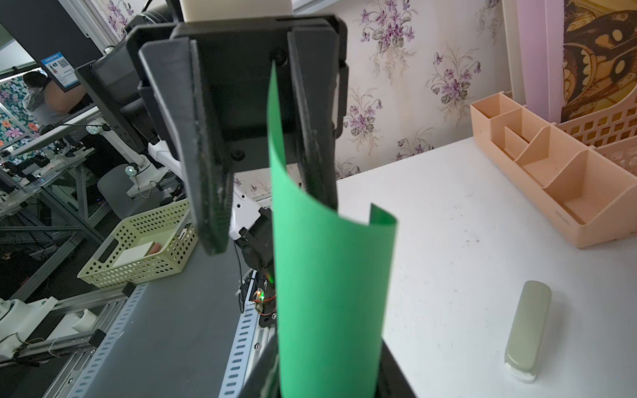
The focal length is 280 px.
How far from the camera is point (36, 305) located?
77.3 cm

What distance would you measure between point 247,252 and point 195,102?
391 millimetres

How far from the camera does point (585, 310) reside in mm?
340

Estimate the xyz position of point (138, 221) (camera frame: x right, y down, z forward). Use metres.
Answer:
(-0.573, 0.064, 0.885)

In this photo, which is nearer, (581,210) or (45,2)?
(581,210)

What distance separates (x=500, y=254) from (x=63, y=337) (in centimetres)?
95.3

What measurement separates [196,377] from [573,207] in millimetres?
670

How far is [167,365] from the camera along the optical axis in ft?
1.708

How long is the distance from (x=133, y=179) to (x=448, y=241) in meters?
1.318

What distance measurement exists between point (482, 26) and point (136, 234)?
1088 mm

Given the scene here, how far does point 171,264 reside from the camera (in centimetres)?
70.5

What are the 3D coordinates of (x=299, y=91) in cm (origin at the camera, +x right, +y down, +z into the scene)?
(-0.8, -4.0, 10.8)

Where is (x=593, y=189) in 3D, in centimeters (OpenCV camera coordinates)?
(40.9, -1.4, 40.6)

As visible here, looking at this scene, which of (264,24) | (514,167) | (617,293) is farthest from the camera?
(514,167)

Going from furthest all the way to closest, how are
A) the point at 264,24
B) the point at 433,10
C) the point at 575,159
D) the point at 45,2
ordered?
1. the point at 45,2
2. the point at 433,10
3. the point at 575,159
4. the point at 264,24

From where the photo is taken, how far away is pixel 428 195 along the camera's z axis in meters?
0.580

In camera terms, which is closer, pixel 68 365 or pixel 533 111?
pixel 533 111

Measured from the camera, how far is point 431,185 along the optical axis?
0.598 meters

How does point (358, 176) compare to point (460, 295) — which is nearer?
point (460, 295)

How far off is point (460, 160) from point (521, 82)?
0.576 feet

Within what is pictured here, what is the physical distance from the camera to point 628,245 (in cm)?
37.2

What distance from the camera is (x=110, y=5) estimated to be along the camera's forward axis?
22.52 inches

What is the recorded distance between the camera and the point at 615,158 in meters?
0.402
